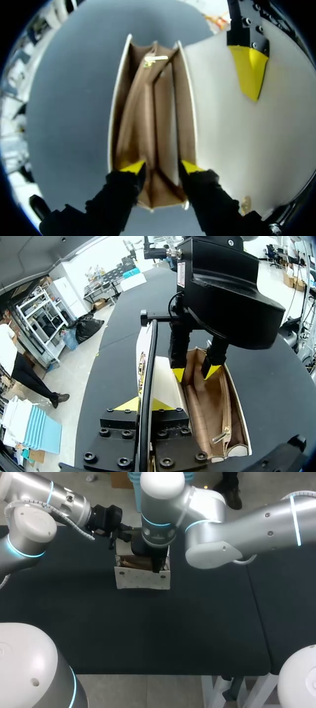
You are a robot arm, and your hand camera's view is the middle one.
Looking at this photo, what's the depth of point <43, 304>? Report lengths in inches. 92.2 in
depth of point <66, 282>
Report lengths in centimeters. 339.4 cm
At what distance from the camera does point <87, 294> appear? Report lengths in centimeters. 429.3 cm
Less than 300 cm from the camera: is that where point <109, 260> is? no
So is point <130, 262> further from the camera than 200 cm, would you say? yes
